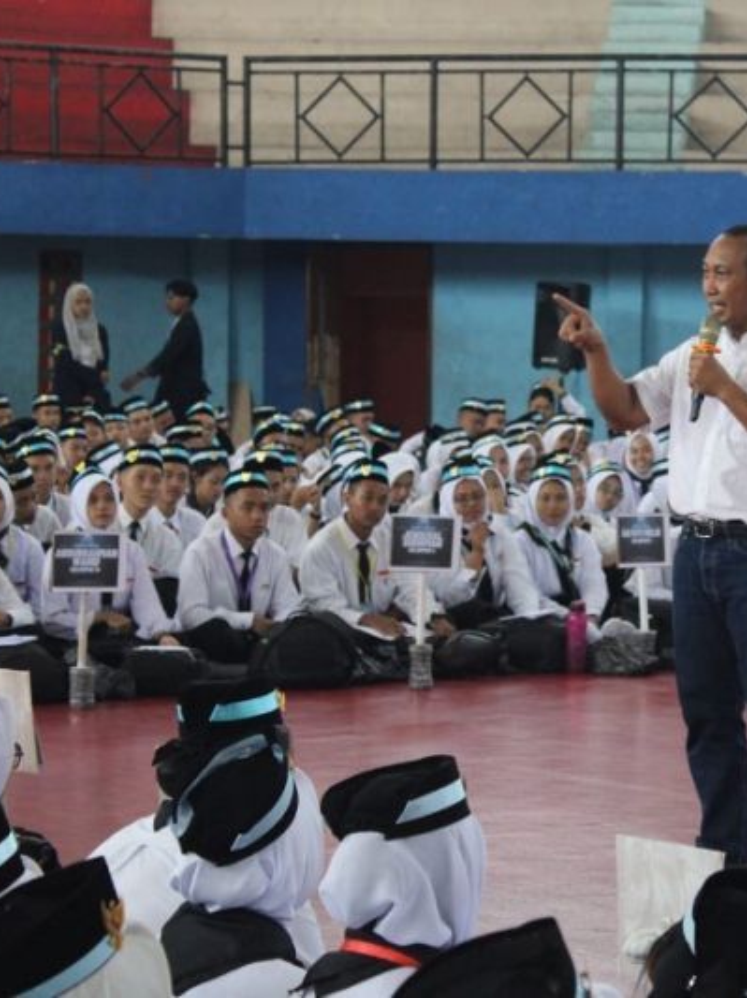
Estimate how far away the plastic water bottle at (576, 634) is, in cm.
1270.3
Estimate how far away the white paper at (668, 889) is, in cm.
553.5
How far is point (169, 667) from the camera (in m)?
11.50
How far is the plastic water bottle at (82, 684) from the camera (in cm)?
1120.3
